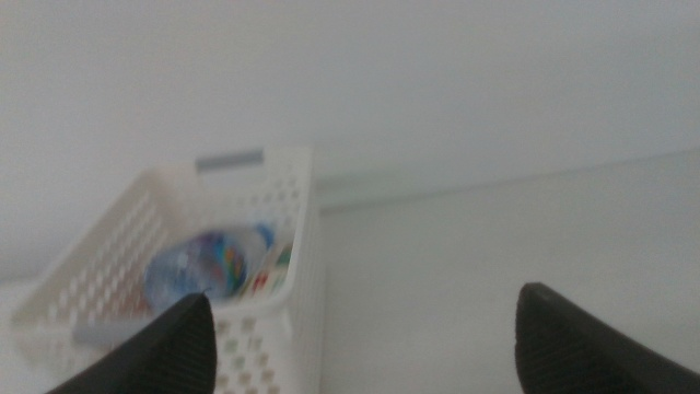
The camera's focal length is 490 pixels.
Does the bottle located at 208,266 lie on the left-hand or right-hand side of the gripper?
Left
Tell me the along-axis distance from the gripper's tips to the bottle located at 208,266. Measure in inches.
11.2 inches
